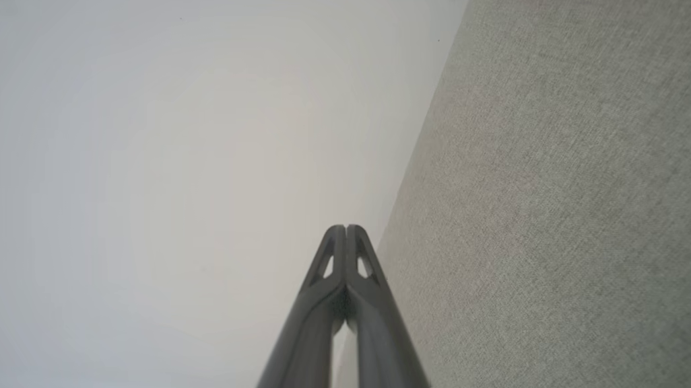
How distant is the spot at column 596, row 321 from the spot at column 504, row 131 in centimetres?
I get 12.4 cm.

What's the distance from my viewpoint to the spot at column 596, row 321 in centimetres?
Its depth is about 14.7 cm.

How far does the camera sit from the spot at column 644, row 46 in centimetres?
Somewhere near 13.5 cm.

